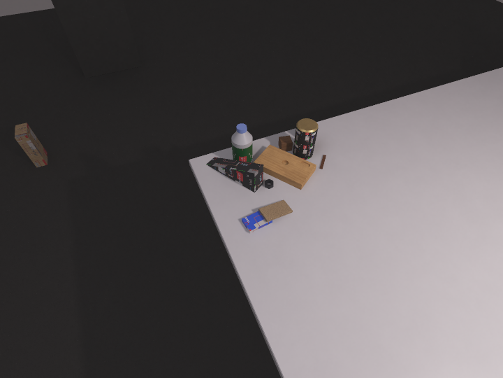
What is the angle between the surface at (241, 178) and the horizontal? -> about 90°
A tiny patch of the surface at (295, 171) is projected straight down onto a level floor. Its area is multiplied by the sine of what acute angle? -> about 90°
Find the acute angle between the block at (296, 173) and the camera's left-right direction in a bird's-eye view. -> about 33°
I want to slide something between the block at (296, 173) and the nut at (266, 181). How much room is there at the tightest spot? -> about 24 mm
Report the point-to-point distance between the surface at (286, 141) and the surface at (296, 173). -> about 136 mm
